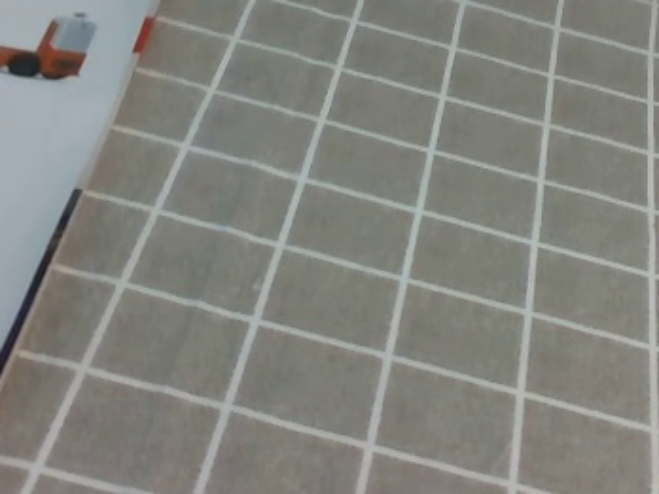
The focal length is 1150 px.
Give me the range from the camera to the point at x=355, y=89.
Answer: roughly 497 millimeters
Where along the depth axis is the point at x=309, y=396, counting from the camera?
Answer: roughly 380 millimeters
Between the point at x=521, y=462 and the point at x=527, y=383, what's the distance?
Answer: roughly 34 millimeters
In terms of distance to the camera, which is greater: the point at x=400, y=91 or the point at x=527, y=383?
Answer: the point at x=400, y=91
